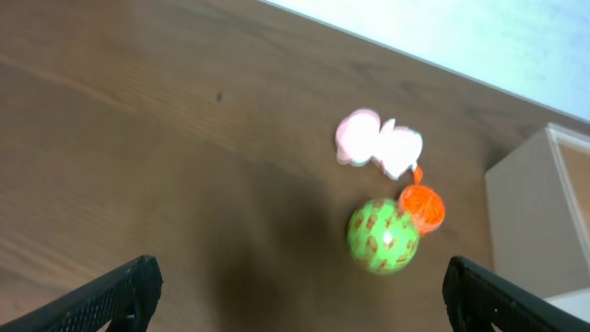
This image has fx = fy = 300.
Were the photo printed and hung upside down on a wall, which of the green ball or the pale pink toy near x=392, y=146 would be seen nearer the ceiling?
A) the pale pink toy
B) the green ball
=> B
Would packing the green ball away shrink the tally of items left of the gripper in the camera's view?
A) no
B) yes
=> A
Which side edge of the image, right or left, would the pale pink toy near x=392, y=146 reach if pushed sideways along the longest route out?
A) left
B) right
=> A
